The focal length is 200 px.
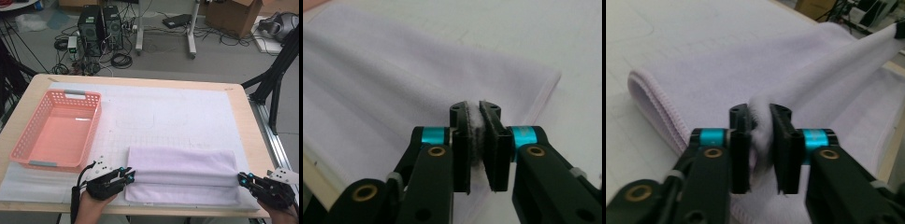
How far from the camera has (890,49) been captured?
11.91 inches

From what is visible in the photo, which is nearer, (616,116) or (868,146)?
(616,116)

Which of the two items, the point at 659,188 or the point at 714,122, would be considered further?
the point at 714,122

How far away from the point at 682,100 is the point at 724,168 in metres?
0.101

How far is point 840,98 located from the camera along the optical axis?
216 mm

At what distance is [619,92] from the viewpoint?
15.8 cm

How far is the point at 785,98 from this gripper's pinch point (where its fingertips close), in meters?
0.037

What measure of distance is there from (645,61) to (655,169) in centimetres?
12.3

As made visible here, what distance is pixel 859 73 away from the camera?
254 mm

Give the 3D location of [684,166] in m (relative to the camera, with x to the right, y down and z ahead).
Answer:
(-0.024, 0.018, 0.066)

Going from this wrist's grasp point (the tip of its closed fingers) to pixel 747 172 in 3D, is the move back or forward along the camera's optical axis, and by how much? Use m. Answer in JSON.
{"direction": "back", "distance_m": 0.035}

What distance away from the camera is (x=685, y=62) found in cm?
18.0

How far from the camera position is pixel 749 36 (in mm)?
313

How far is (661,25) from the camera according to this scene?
25.7 cm

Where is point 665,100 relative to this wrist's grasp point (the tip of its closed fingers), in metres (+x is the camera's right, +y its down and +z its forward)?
(-0.056, -0.013, 0.006)

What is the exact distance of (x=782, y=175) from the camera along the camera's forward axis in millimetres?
80

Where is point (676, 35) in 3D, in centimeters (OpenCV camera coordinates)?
(-10.2, -9.9, 25.1)

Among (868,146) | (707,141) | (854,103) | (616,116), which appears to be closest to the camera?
(707,141)

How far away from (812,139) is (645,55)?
0.197 meters

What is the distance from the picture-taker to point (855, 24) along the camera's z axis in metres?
2.978

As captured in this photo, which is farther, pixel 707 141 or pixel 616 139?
pixel 616 139

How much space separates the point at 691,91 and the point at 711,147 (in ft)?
0.337

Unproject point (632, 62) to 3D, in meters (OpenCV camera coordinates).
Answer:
(-0.121, -0.049, 0.189)

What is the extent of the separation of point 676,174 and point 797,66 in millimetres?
240

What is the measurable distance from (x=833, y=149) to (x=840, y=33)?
37.5cm

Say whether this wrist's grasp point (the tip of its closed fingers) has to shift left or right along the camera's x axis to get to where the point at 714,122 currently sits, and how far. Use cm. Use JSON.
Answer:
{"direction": "left", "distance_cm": 3.2}

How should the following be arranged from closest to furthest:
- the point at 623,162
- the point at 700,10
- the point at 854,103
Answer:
the point at 623,162 < the point at 854,103 < the point at 700,10
